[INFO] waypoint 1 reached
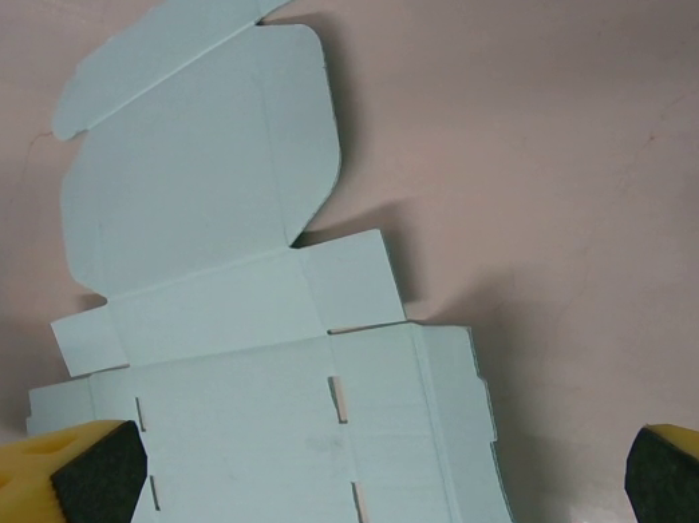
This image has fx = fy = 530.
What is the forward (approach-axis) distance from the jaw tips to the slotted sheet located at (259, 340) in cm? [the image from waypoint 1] approx. 13.0 cm
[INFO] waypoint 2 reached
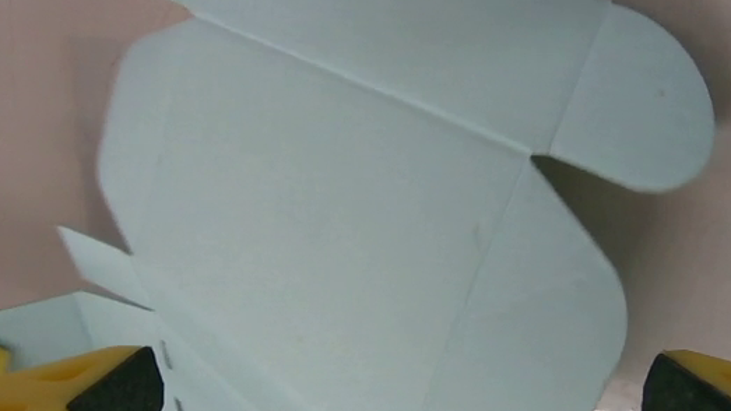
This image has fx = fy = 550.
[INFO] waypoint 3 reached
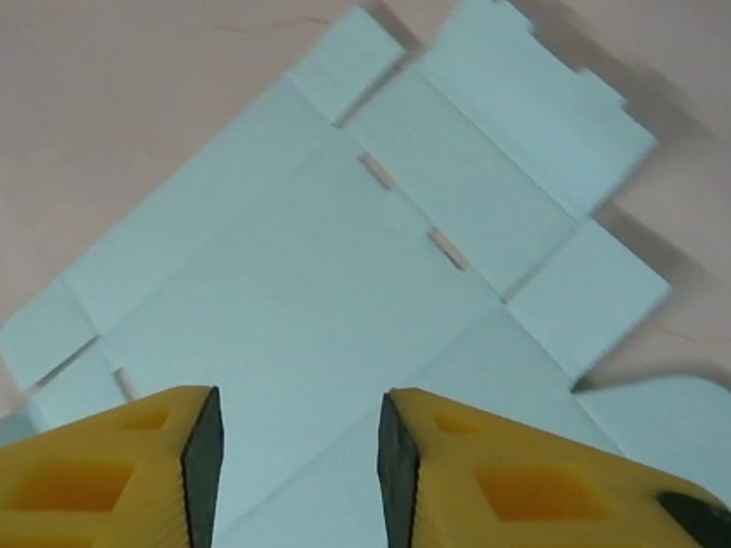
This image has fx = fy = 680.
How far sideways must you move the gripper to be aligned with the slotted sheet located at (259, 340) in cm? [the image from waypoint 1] 5.7 cm left
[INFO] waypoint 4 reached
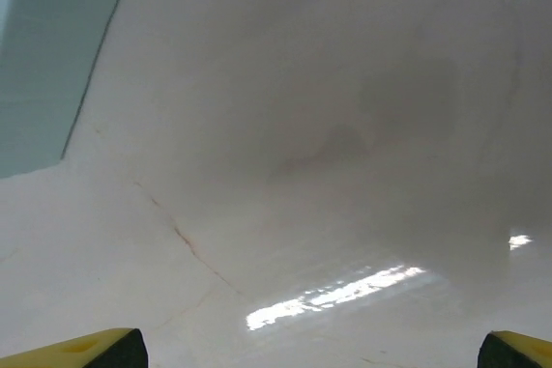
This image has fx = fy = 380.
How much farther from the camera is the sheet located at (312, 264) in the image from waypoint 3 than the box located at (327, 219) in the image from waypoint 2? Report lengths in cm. 11.7 cm
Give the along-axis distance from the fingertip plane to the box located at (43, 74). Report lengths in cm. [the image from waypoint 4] approx. 6.7 cm
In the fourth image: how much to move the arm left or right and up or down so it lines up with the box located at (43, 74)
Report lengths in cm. 9.2 cm left / 5.7 cm up
